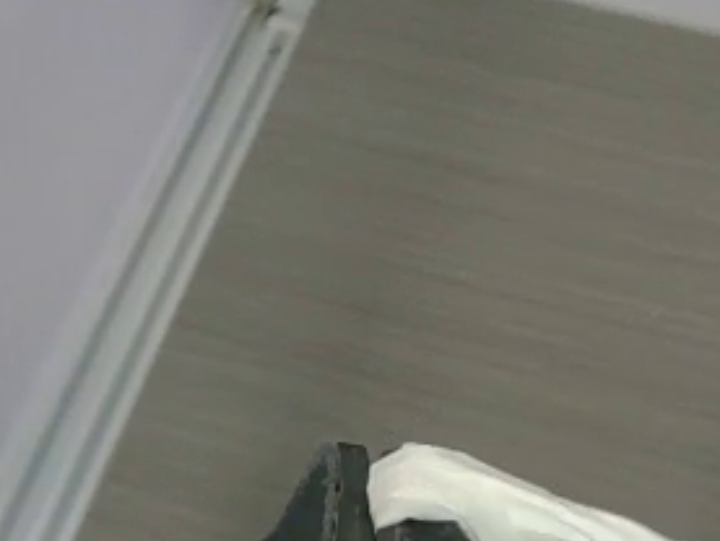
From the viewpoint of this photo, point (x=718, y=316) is 60.6 centimetres away.
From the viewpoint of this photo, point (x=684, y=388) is 58.5 centimetres away.
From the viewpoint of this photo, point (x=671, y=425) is 57.4 centimetres away.
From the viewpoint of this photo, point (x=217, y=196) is 66.4 centimetres away.
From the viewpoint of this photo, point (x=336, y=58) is 71.3 centimetres away.
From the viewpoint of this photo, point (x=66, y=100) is 58.7 centimetres away.
